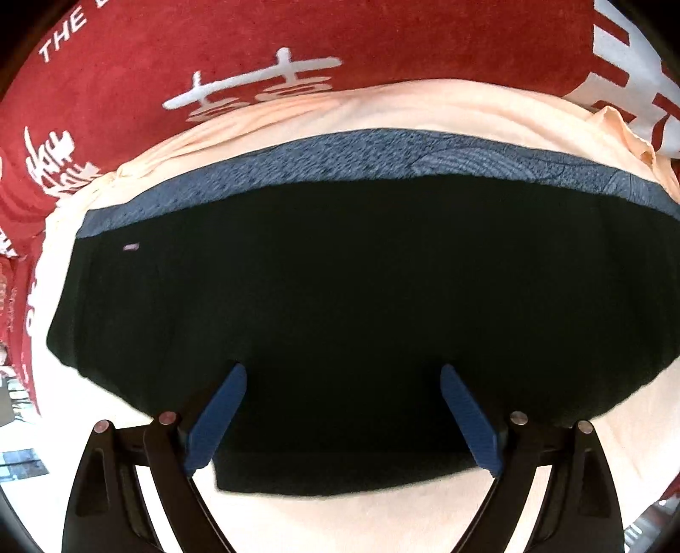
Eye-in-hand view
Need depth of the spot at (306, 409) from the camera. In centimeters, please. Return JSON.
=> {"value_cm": 12.3}
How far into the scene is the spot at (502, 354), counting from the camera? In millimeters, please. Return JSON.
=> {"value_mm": 115}
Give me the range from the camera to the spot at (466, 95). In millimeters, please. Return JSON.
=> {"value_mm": 146}
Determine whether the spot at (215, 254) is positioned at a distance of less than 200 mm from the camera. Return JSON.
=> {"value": true}
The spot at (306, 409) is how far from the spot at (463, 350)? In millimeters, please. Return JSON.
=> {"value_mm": 84}
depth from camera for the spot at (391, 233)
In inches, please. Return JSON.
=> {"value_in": 5.4}
